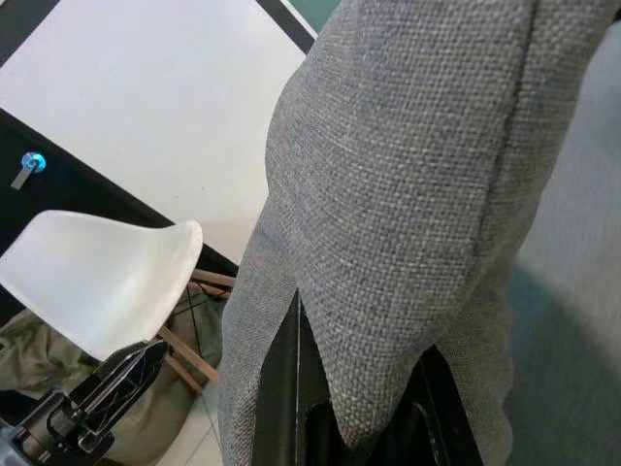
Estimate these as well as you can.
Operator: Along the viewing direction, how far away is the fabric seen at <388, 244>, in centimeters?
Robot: Maybe 5.9 centimeters.
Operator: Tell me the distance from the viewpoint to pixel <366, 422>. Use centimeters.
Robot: The depth is 6.2 centimeters.
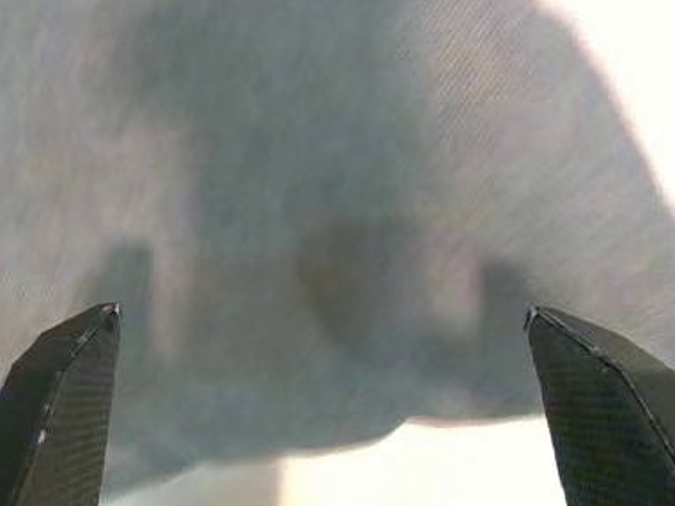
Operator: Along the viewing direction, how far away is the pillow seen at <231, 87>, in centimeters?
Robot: Maybe 15.2 centimeters.
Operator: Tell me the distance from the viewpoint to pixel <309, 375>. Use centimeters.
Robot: The depth is 16.2 centimeters.
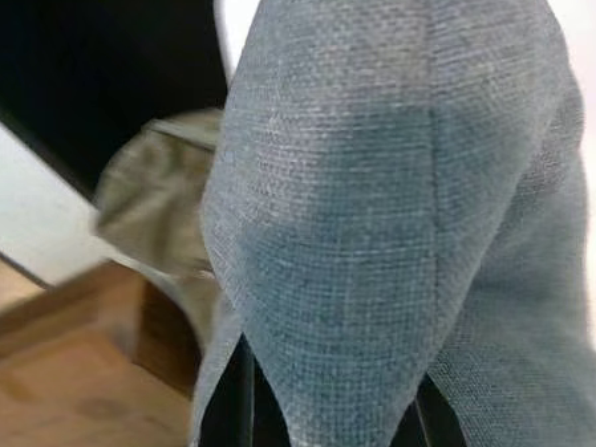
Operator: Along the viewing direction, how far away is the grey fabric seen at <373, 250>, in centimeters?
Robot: Maybe 6.0 centimeters.
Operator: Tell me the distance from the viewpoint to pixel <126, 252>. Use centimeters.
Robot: The depth is 60.2 centimeters.
